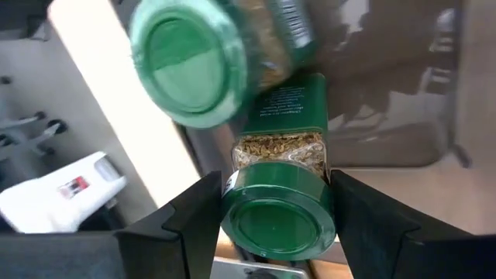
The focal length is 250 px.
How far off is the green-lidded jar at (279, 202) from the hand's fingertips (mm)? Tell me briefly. The separation between the fingertips and the green-lidded jar at (279, 202) measures 27 millimetres.
